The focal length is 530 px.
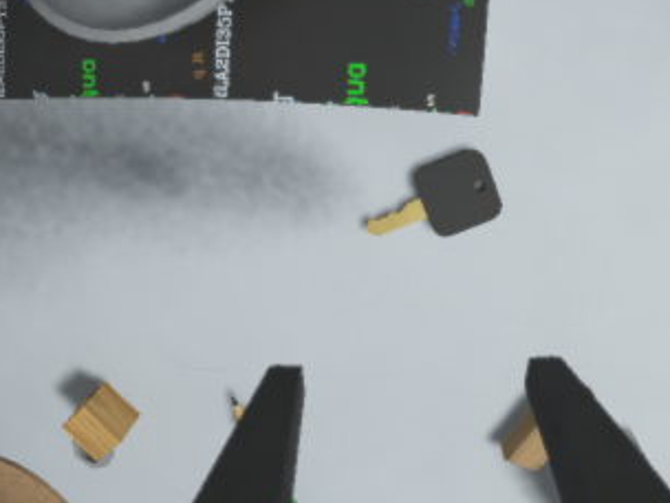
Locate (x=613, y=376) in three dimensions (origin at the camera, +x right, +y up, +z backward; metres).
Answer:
(0.119, -0.055, -0.202)

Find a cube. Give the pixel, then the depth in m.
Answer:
(102, 422), 0.212 m

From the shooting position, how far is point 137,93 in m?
0.15

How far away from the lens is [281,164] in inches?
7.39

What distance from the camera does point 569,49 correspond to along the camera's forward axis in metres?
0.16

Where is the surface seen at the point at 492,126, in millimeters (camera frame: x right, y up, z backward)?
(55, 43, -175)

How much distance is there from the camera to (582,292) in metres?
0.19

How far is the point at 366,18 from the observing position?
0.14m

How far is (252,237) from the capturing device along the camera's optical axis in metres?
0.20

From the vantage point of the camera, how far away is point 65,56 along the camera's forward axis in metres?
0.15

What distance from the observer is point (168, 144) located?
190 millimetres
